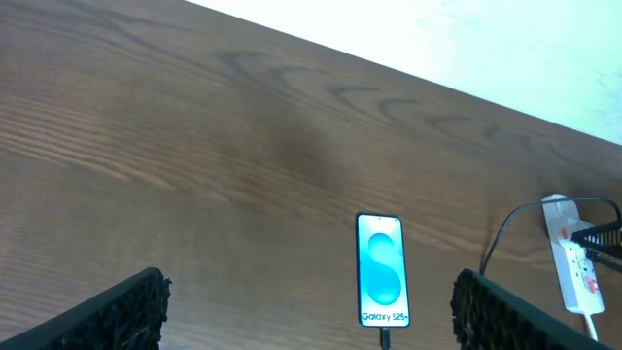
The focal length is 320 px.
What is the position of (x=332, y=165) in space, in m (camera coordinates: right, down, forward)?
(0.032, -0.016, 0.517)

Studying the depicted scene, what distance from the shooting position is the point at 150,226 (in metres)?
0.405

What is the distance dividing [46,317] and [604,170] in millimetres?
1036

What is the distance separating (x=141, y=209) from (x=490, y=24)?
0.622m

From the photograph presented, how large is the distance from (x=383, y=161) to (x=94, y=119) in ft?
1.463

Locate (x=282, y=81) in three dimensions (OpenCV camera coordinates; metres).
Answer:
(-0.055, -0.166, 0.556)

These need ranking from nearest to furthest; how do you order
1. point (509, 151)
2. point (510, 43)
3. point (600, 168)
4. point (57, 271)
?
point (57, 271) → point (510, 43) → point (509, 151) → point (600, 168)

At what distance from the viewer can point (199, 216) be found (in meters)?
0.427

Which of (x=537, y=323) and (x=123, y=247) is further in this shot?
(x=123, y=247)

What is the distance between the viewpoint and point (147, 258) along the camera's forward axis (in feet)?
1.278

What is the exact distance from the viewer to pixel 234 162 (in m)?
0.472

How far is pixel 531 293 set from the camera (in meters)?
0.526

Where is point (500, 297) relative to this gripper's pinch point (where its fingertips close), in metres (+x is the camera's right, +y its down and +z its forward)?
(0.045, -0.005, -0.021)

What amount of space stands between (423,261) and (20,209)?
21.37 inches

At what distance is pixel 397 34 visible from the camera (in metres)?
0.579

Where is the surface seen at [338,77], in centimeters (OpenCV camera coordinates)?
(4.8, -18.6, 59.7)

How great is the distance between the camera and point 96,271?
0.369 metres

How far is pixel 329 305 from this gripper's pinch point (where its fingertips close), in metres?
0.363

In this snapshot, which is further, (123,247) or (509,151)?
(509,151)

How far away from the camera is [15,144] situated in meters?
0.398

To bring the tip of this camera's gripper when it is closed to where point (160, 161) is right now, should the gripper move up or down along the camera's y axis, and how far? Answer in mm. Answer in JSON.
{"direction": "up", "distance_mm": 53}

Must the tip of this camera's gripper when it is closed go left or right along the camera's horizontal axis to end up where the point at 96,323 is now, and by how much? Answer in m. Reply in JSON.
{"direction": "left", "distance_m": 0.045}

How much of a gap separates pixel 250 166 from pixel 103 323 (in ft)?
1.356

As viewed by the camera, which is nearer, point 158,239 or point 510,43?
point 158,239

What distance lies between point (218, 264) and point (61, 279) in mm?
172

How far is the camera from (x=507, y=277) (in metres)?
0.525

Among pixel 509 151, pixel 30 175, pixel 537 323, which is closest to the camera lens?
pixel 537 323
